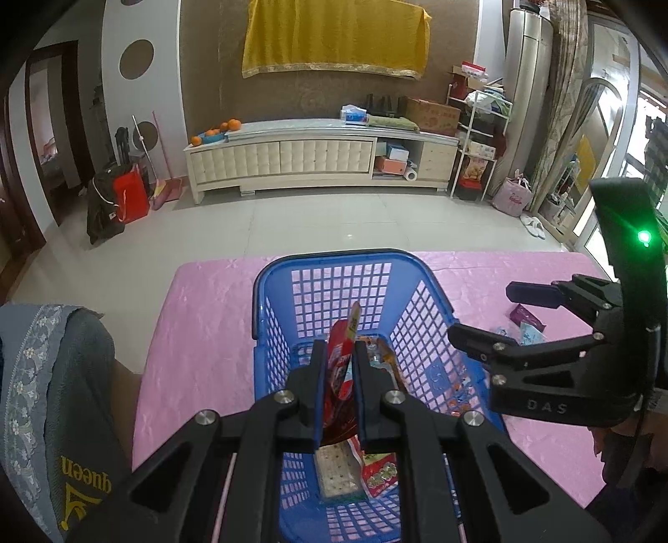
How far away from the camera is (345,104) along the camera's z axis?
4.636 ft

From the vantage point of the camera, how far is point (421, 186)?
1581 mm

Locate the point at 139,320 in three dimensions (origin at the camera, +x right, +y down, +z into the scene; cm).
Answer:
(-80.4, 16.6, 79.7)

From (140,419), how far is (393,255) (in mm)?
378

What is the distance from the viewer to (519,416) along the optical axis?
0.083 m

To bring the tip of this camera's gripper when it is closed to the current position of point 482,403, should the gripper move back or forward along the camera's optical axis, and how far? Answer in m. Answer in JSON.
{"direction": "forward", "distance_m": 0.030}

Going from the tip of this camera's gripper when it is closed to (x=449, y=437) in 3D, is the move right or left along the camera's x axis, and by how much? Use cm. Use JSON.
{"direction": "right", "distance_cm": 3.2}

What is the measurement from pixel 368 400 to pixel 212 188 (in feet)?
5.236

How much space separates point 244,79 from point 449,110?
4.294ft

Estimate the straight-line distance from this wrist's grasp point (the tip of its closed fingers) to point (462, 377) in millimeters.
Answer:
133

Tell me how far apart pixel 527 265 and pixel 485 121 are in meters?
1.344

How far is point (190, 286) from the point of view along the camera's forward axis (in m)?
0.379

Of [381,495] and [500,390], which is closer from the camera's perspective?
[500,390]

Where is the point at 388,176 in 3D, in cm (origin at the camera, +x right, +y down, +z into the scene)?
(32.0, -65.5, 151.4)

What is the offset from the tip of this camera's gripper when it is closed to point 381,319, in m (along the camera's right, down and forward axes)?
(0.057, 0.016, 0.198)

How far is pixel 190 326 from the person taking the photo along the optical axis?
1.074 feet

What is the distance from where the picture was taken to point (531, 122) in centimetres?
116.0

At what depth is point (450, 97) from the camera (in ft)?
4.459

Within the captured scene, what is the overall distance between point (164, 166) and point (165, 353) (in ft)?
5.726

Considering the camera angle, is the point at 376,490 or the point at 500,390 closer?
the point at 500,390

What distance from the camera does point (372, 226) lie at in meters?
1.287

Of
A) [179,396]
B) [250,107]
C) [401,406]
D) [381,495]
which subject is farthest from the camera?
[250,107]

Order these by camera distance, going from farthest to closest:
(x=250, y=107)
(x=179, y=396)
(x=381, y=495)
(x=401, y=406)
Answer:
(x=250, y=107), (x=179, y=396), (x=381, y=495), (x=401, y=406)

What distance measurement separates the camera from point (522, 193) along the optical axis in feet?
4.651

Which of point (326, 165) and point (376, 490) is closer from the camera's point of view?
point (376, 490)

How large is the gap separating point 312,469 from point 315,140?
143.2cm

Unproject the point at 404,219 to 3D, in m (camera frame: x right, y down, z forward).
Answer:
(0.367, -0.338, 1.360)
